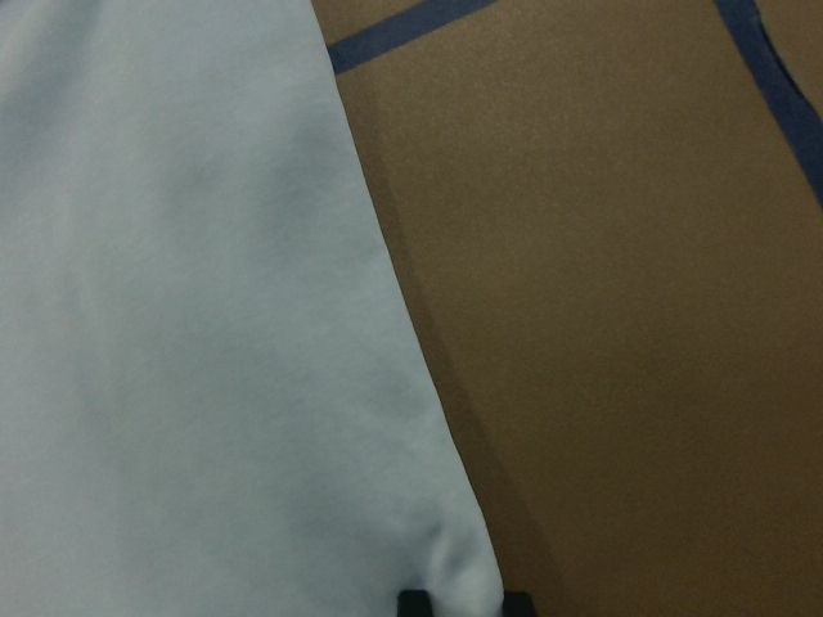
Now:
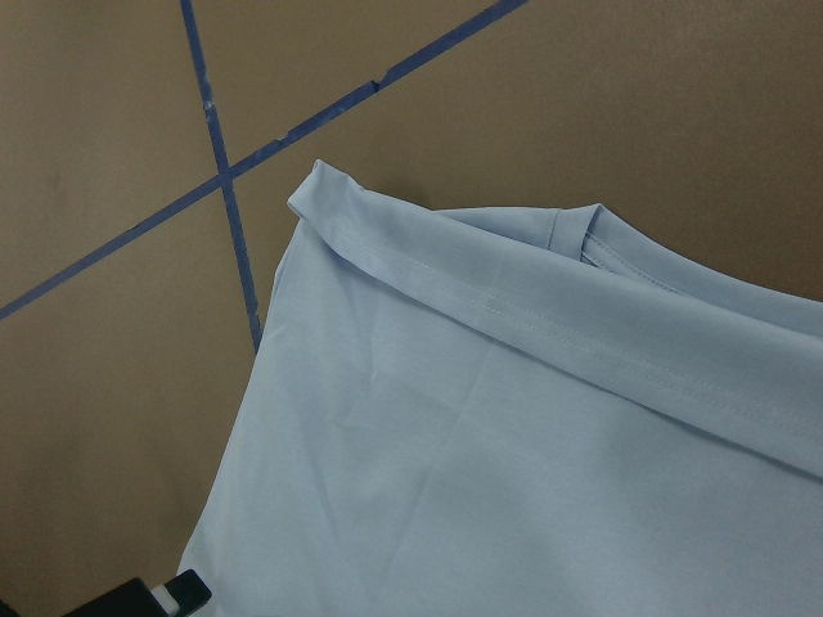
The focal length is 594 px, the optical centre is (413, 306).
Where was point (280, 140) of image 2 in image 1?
out of view
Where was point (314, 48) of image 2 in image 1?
out of view
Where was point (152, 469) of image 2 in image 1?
out of view
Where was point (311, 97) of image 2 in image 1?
out of view
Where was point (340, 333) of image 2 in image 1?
out of view
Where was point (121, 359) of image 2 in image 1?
out of view
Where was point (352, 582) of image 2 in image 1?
out of view
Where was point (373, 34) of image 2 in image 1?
out of view
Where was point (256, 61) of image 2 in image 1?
out of view
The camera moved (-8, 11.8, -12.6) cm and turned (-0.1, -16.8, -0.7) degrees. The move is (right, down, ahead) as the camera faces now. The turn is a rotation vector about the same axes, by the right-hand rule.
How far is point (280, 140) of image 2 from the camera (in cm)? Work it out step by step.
In image 1: out of view, so can't triangulate
Depth by eye: about 39.0 cm
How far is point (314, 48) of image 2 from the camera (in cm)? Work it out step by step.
In image 1: out of view, so can't triangulate
Depth by eye: about 38.7 cm
